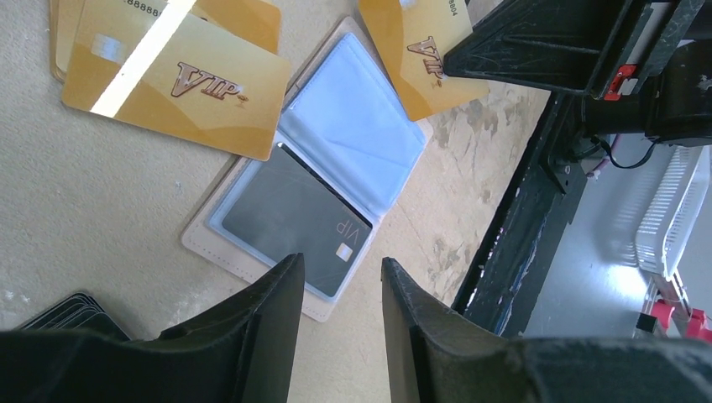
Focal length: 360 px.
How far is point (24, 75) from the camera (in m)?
0.134
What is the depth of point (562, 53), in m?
0.196
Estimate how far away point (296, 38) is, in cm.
19.9
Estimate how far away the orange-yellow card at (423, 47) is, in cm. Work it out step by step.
Actual size ≈ 5.3 cm
Endpoints: (383, 62), (471, 30)
Apparent size = √((471 - 383)² + (62 - 30)²) = 94 px
Distance = focal length × actual size / apparent size = 360 × 5.3 / 94 = 20.3 cm
